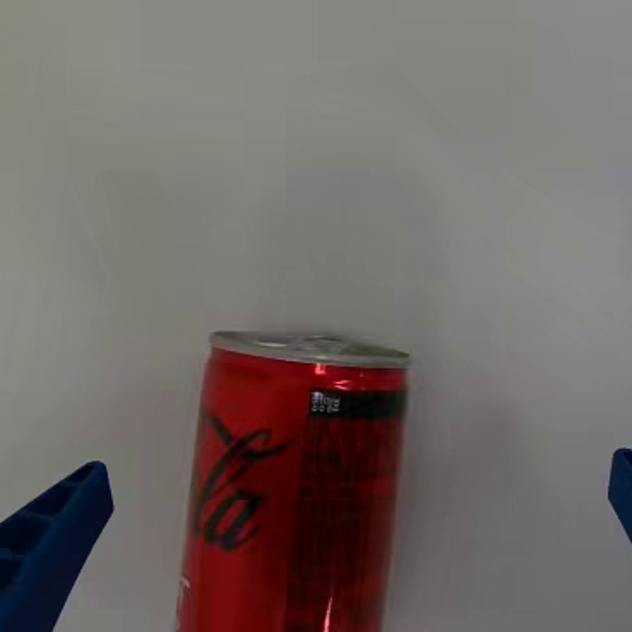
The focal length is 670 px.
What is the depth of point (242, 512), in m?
0.15
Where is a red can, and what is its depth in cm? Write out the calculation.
Location: (288, 571)
Edge pixels: (183, 556), (388, 580)
Apparent size = sqrt((388 - 183)^2 + (580 - 556)^2) = 206 px
Actual size ≈ 5.0 cm
Depth = focal length * actual size / apparent size = 670 * 5.0 / 206 = 16.3 cm
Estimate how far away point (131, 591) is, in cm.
20.0
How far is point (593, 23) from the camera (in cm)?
19.7
